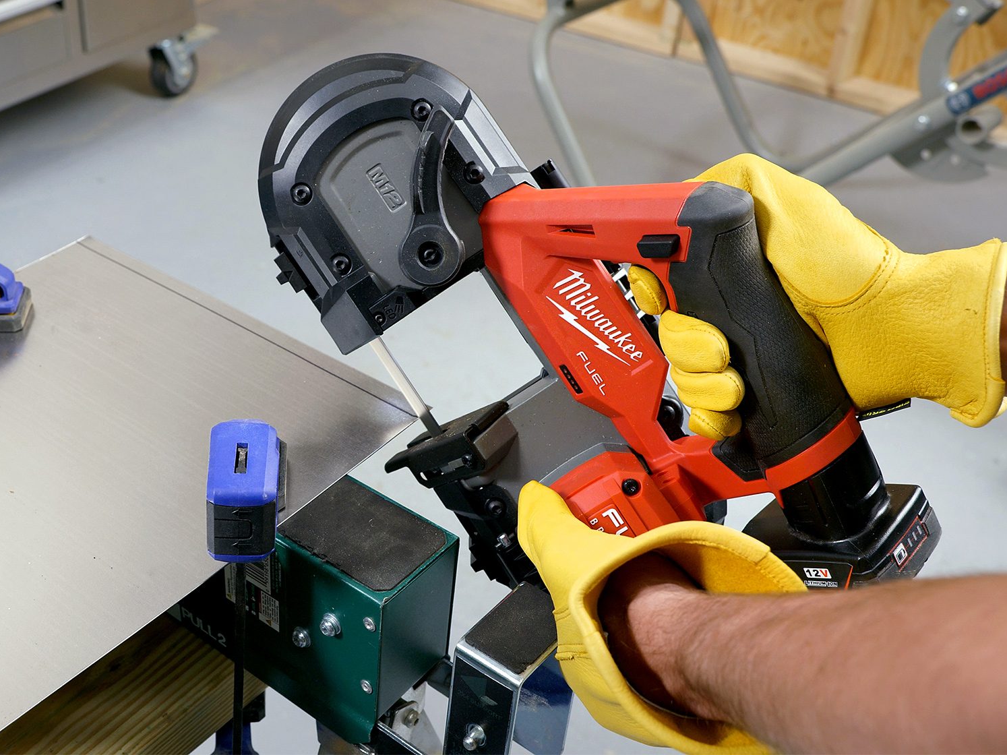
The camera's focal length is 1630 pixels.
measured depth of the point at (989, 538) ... 1266 millimetres
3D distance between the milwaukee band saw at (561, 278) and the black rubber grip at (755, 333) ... 97 millimetres
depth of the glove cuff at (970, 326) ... 734 millimetres
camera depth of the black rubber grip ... 746 millimetres
